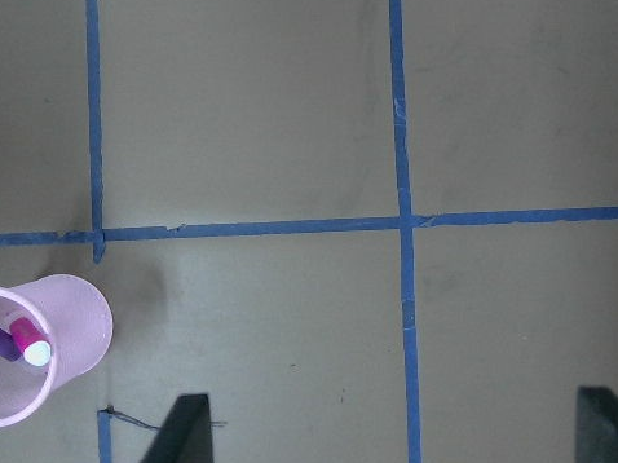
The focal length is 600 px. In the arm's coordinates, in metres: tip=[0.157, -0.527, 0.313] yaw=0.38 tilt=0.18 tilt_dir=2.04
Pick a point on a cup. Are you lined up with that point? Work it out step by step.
Cup: pixel (65, 330)
Spot straight below the gripper: (369, 289)
Error right in the image ≈ -0.205 m
Error up in the image ≈ -0.016 m
Image right, in the arm's axes = (cos(yaw), sin(yaw)) = (cos(0.38), sin(0.38)) = (0.929, 0.371)
Image up, in the arm's axes = (-sin(yaw), cos(yaw)) = (-0.371, 0.929)
Move = error right · image right + error up · image up = -0.205 · (0.929, 0.371) + (-0.016) · (-0.371, 0.929) = (-0.185, -0.091) m
Goal = tip + move = (0.157, -0.527) + (-0.185, -0.091) = (-0.028, -0.618) m
Length of the move = √((-0.185)² + (-0.091)²) = 0.206 m
Lined up (within 0.02 m)? 0.206 ≥ 0.02, so no
